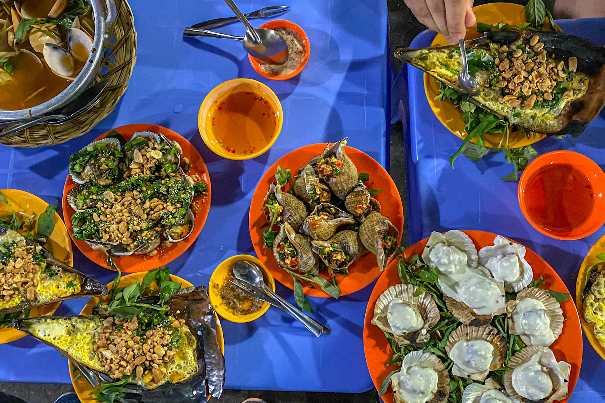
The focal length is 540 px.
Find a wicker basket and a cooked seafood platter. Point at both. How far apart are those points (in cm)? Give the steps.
Wicker basket: pixel (109, 70), depth ≈ 60.9 cm
Cooked seafood platter: pixel (473, 340), depth ≈ 59.0 cm
Gap in the image plane ≈ 50.8 cm
Depth gap = 60.9 - 59.0 = 1.9 cm
Straight-line distance = √(gap in the image plane² + depth gap²) = √(50.8² + 1.9²) = 50.8 cm
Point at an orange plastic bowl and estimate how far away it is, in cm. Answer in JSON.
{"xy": [566, 196], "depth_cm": 63.7}
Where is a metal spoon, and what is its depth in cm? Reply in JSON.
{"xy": [51, 119], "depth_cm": 56.8}
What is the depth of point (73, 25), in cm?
60.1
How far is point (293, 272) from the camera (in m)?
0.59
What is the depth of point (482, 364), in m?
0.57
